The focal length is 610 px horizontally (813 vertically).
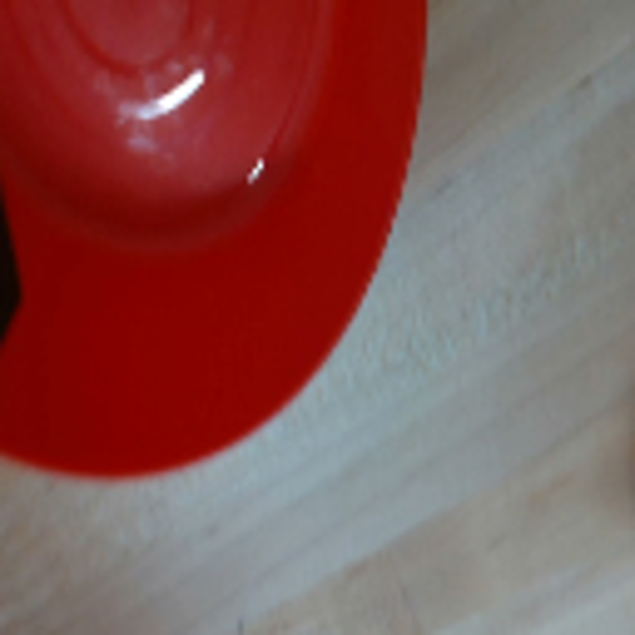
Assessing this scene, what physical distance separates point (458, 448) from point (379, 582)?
41mm

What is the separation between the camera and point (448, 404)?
15.7 centimetres

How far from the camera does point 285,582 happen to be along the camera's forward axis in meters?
0.178

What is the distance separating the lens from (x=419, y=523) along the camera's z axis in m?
0.171

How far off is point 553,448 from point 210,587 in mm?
100

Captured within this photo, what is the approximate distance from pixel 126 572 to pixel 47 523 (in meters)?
0.024

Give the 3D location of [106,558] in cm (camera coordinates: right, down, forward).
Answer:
(-5.9, 5.1, 17.2)

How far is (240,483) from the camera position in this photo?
16.5 cm

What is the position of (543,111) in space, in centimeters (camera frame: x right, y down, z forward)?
(4.8, -3.3, 13.2)

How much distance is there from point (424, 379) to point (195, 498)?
0.216 ft

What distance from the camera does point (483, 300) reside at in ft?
0.484

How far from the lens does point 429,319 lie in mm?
149

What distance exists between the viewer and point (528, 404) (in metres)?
0.158

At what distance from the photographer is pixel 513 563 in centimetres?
17.8

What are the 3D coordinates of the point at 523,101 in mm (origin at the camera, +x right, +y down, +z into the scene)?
(44, -34, 132)

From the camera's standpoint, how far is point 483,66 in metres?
0.129

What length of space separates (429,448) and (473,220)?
0.160 ft

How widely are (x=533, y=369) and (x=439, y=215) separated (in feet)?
0.133
